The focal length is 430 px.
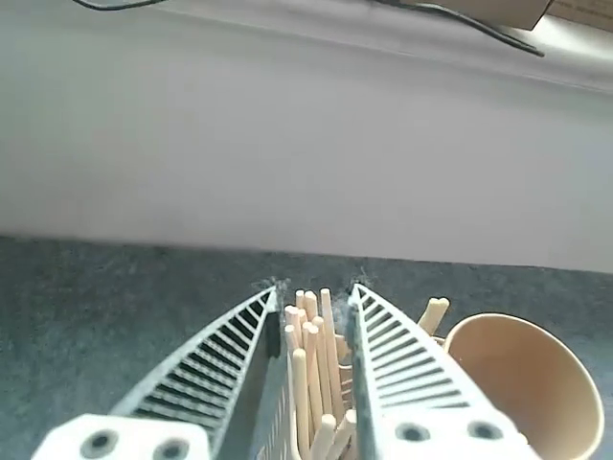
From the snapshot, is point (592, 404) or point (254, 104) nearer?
point (592, 404)

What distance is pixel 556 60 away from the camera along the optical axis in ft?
1.08

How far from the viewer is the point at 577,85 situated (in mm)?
361

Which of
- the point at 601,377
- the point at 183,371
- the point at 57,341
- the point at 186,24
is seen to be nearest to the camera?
the point at 183,371

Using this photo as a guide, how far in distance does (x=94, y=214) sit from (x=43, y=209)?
0.147ft

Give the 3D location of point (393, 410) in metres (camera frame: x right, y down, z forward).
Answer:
(0.017, 0.034, 0.083)

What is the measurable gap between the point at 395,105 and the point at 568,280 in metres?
0.35

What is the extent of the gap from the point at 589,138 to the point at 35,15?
0.48 meters

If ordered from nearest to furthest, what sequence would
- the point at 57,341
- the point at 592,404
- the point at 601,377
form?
the point at 592,404, the point at 57,341, the point at 601,377

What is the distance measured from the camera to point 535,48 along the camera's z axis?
0.30 meters

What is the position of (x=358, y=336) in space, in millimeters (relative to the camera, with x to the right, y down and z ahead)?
(13, 26, 107)

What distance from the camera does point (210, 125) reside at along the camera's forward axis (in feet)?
1.23

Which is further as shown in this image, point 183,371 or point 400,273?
point 400,273

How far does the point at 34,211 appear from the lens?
1.360 ft

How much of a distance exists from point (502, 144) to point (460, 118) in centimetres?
5.8

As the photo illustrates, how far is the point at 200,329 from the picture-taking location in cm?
39.5

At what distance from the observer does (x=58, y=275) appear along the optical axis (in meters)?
0.41

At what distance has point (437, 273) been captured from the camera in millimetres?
514

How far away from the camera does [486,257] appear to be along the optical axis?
1.749 feet

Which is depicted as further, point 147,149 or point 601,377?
point 601,377

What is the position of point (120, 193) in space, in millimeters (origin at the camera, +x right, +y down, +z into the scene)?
(-176, -36, 412)

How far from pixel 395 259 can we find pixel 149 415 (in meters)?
0.46

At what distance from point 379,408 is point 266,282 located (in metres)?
0.37
